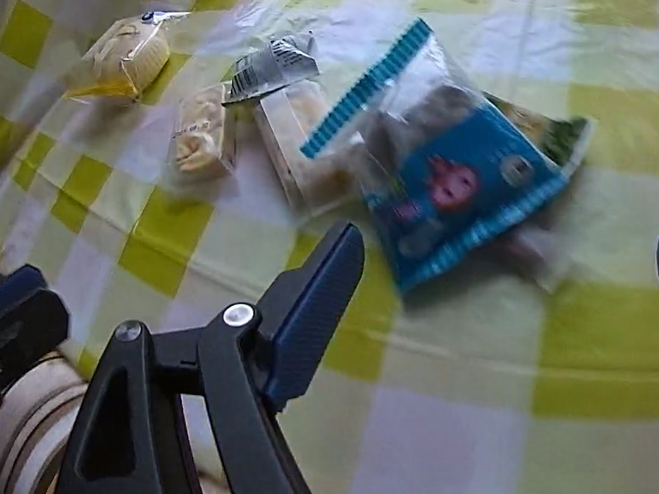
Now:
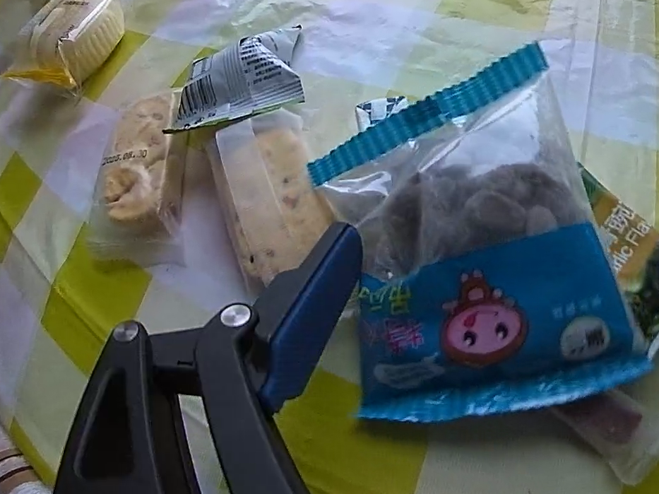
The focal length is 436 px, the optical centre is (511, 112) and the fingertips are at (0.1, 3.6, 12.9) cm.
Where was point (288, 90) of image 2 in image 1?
[308, 69]
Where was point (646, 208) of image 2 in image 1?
[558, 115]
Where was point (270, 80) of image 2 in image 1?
[294, 64]
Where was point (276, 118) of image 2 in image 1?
[301, 86]
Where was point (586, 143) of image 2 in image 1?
[515, 84]
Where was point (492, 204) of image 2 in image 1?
[430, 113]
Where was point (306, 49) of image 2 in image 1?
[317, 47]
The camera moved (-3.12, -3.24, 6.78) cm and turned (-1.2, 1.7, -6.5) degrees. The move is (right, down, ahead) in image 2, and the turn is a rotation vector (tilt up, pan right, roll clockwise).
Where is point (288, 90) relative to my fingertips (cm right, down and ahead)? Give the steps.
Same point in image 1: (308, 69)
Lens distortion: too large to triangulate
Estimated depth ≈ 14.5 cm
Right of the camera ≈ -8.2 cm
Down from the camera ≈ -0.8 cm
Offset = (right, down, depth) - fingertips = (-8.2, -0.8, 14.5) - (0.1, 3.6, 12.9) = (-8.3, -4.4, 1.6) cm
Would the fingertips close on that exact spot? no
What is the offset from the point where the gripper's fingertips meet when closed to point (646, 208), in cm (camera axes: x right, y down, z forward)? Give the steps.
Same point in image 1: (558, 115)
Lens distortion: too large to triangulate
Estimated depth ≈ 15.0 cm
Right of the camera ≈ 4.9 cm
Down from the camera ≈ 3.5 cm
Offset = (right, down, depth) - fingertips = (4.9, 3.5, 15.0) - (0.1, 3.6, 12.9) = (4.8, -0.1, 2.1) cm
Would the fingertips close on that exact spot? no
